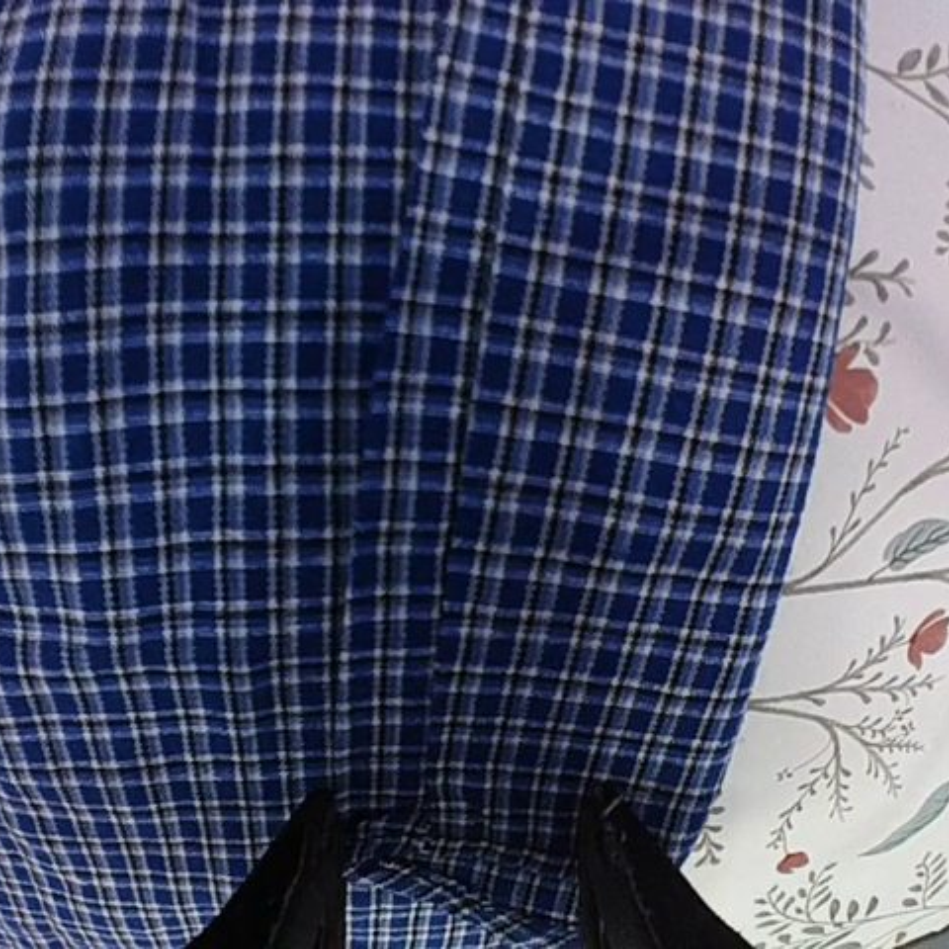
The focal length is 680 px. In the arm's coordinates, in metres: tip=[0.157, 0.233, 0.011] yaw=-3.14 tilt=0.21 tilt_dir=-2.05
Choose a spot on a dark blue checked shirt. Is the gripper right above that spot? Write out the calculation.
Dark blue checked shirt: at (319, 380)
Where the gripper would land: (459, 802)
Gap right in the picture ≈ -0.015 m
Gap up in the picture ≈ 0.065 m
Picture right, in the arm's axes = (cos(yaw), sin(yaw)) = (cos(-3.14), sin(-3.14)) = (-1.000, -0.002)
Picture up, in the arm's axes = (-sin(yaw), cos(yaw)) = (0.002, -1.000)
Move = gap right × picture right + gap up × picture up = -0.015 × (-1.000, -0.002) + 0.065 × (0.002, -1.000) = (0.015, -0.065) m
Goal = tip + move = (0.157, 0.233) + (0.015, -0.065) = (0.172, 0.168) m
Length of the move = √(0.015² + (-0.065)²) = 0.067 m
Lined up (within 0.02 m)? 0.067 ≥ 0.02, so no
